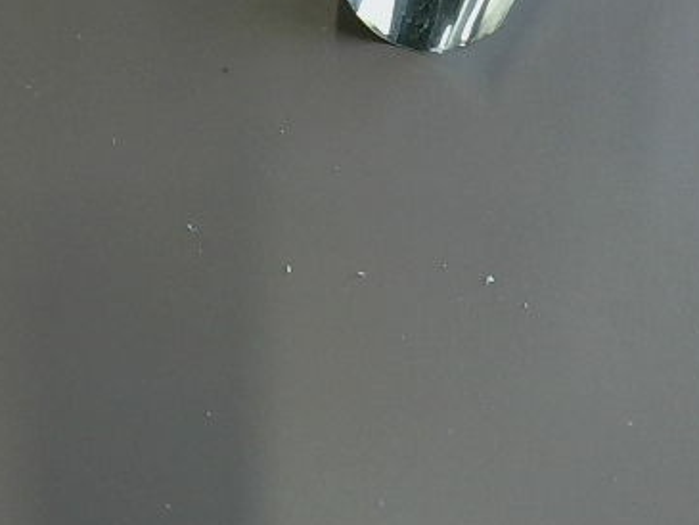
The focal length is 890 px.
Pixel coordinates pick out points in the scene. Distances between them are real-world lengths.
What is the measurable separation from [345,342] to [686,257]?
0.141 m

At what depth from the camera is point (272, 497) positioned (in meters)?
0.356

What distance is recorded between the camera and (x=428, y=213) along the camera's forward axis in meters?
0.355

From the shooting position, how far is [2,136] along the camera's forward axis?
36.0 centimetres

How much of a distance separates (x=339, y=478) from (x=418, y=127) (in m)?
0.144

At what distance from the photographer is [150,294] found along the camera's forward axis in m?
0.358

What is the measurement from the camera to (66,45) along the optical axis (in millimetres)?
359

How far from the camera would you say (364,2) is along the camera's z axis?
340mm

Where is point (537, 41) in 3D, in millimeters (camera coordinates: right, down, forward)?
(76, -89, 353)

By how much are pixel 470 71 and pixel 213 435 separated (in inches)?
7.03

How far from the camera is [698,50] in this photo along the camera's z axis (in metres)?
0.351

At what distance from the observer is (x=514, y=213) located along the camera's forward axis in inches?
13.92

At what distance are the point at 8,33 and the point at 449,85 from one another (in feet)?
0.583

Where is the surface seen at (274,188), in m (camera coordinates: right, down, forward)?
(-0.030, -0.030, 0.357)

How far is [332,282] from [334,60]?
0.089 m

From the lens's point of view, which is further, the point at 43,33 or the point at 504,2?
the point at 43,33

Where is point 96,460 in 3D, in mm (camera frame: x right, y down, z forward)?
(-100, 79, 359)

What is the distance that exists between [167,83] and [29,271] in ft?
0.305

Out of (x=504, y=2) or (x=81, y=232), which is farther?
(x=81, y=232)

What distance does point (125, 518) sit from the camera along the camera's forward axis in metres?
0.358
